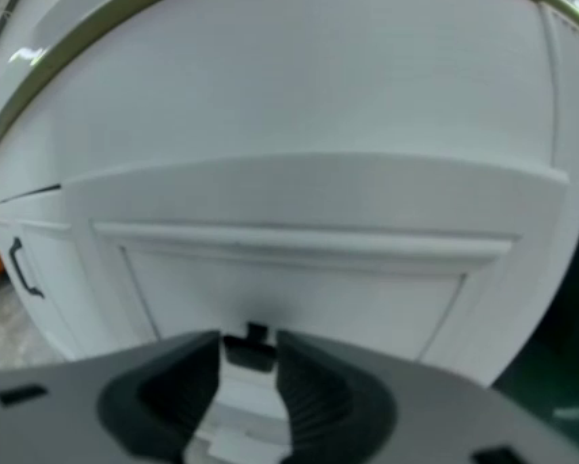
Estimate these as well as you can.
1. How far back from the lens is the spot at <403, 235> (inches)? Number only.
3.4
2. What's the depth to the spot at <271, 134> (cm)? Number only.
7.7
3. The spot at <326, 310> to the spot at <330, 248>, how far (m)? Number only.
0.036
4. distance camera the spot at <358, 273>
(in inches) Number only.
3.9
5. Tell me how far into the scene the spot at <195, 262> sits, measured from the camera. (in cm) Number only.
10.2
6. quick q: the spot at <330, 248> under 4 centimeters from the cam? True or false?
false
